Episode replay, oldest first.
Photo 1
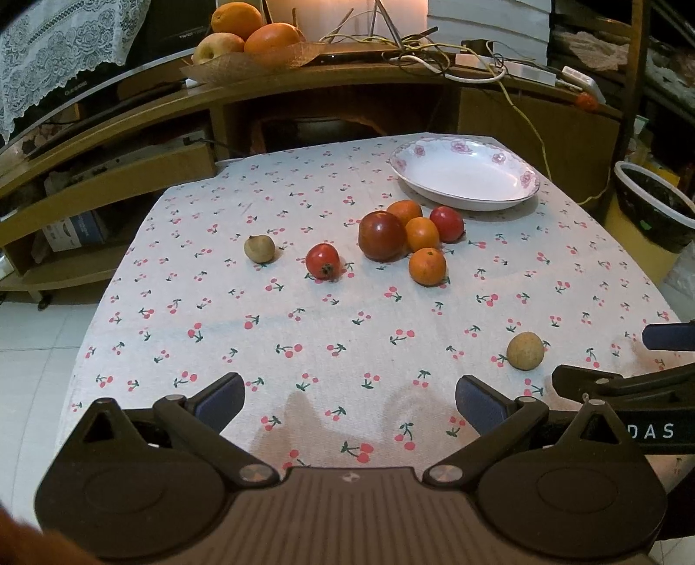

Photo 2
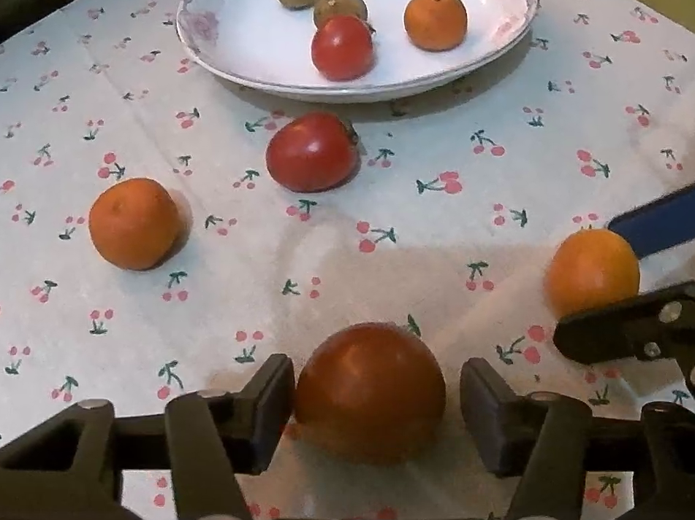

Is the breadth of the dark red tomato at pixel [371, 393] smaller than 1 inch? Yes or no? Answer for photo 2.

no

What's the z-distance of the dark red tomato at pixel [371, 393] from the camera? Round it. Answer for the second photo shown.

5 inches or so.

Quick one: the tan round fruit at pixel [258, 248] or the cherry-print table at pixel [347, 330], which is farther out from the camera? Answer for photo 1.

The tan round fruit, by depth.

